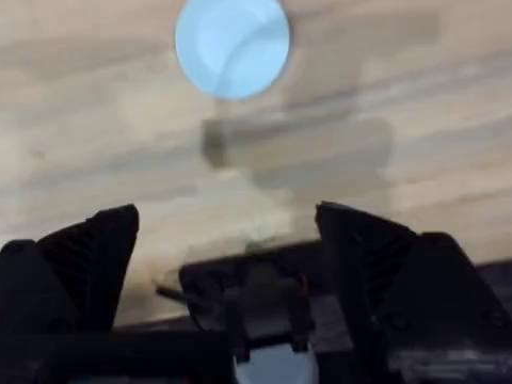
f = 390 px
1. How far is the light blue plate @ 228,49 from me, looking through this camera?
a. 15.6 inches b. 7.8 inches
a. 15.6 inches
